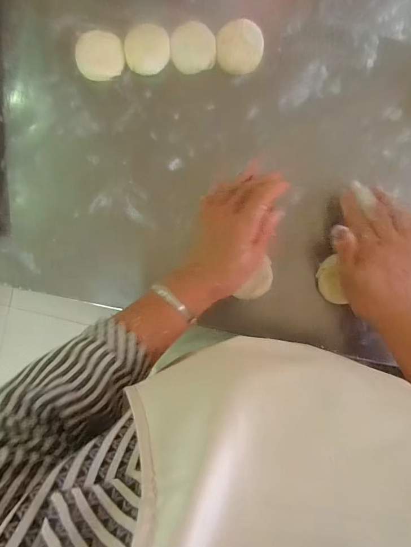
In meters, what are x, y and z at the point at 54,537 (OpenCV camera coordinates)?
(-0.070, 0.123, 0.157)

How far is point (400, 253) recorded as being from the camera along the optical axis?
36.0cm

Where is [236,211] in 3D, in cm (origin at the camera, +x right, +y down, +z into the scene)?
(3.3, -6.6, 35.8)

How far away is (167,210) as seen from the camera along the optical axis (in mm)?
439

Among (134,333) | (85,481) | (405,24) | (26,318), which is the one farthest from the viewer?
(26,318)

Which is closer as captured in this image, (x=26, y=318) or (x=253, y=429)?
(x=253, y=429)

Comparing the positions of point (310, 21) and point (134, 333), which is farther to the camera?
point (310, 21)

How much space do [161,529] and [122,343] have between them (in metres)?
0.18

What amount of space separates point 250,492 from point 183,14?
0.50 meters

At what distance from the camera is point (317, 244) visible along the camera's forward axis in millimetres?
440

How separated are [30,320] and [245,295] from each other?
49.25 inches

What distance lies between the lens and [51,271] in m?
0.45

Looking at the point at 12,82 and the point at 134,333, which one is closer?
the point at 134,333

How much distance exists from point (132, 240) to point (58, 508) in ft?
1.04

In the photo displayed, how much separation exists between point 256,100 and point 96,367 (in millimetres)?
371

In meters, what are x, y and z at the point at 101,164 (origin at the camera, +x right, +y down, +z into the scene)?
(-0.135, -0.141, 0.438)

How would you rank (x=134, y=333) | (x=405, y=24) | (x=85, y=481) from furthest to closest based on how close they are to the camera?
(x=405, y=24), (x=134, y=333), (x=85, y=481)

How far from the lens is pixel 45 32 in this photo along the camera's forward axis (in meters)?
0.45

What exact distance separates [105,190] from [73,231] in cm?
6.8

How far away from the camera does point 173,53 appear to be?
421 mm

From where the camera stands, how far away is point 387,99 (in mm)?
426

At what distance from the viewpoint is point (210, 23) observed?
414 millimetres

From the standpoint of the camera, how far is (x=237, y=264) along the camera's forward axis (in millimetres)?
349
